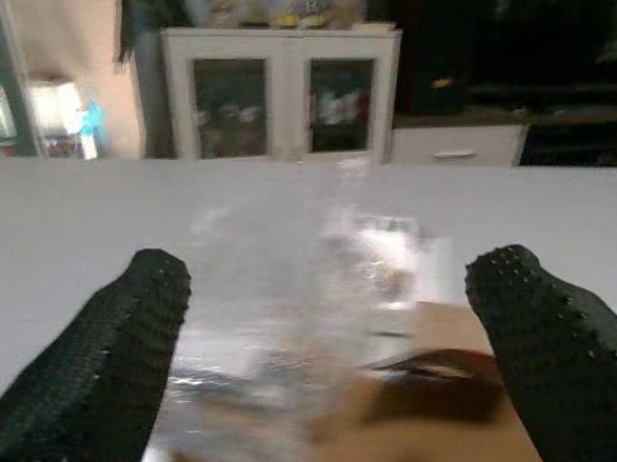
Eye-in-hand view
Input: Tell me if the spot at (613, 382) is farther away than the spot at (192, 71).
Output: No
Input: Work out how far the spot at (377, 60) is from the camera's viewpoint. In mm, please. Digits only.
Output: 1144
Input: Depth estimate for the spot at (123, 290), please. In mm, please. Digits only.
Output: 74
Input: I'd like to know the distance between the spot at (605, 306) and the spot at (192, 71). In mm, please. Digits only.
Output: 1148
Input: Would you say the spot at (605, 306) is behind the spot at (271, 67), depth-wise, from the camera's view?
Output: No
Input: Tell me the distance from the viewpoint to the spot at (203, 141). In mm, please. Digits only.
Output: 1193
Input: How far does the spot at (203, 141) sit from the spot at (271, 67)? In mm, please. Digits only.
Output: 274
